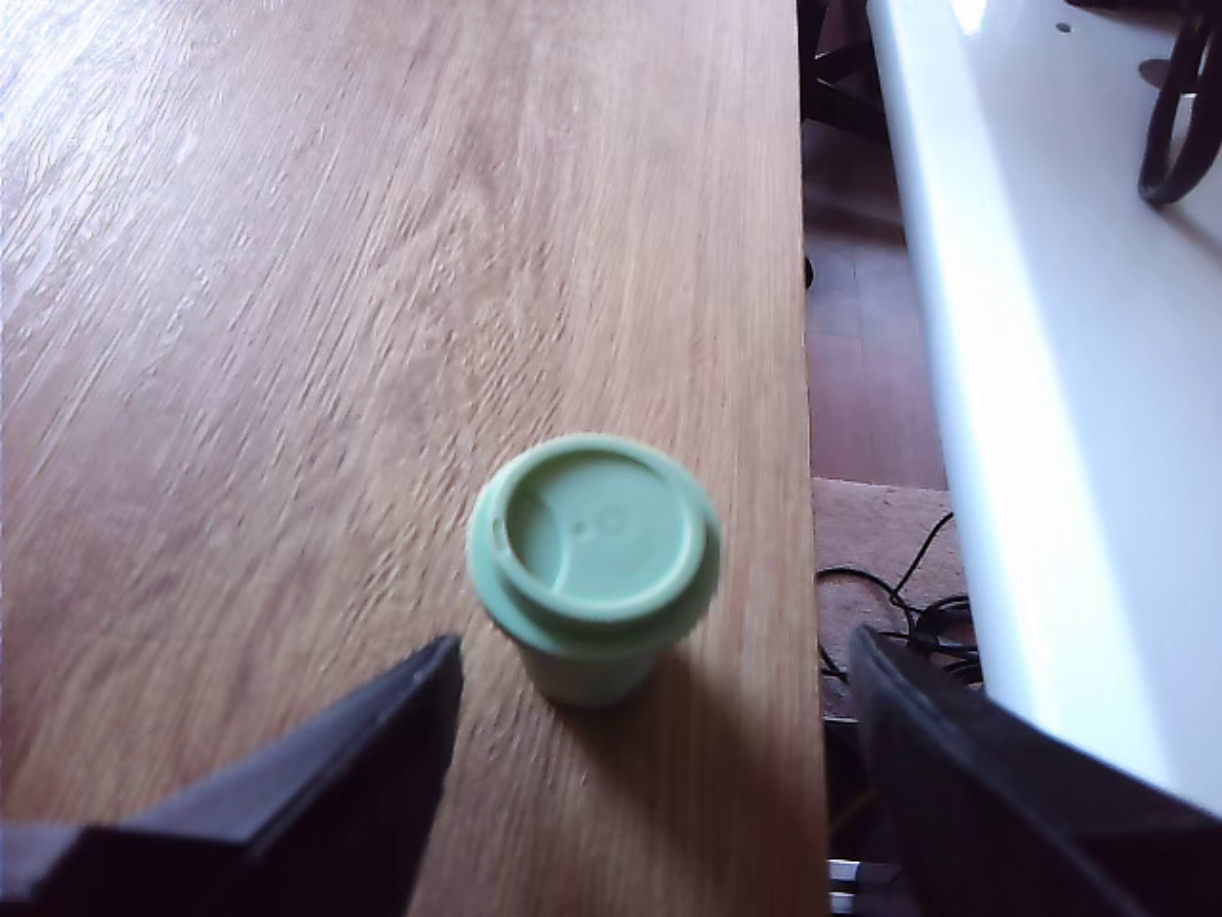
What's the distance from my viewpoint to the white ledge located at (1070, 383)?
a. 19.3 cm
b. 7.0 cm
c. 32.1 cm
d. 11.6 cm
a. 19.3 cm
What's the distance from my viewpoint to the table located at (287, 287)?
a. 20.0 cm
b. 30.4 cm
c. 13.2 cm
a. 20.0 cm
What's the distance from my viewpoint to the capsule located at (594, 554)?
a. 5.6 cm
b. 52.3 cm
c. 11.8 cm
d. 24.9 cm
c. 11.8 cm
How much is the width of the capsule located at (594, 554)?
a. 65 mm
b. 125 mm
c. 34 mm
c. 34 mm
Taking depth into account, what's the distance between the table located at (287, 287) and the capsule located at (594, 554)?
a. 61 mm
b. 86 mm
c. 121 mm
c. 121 mm
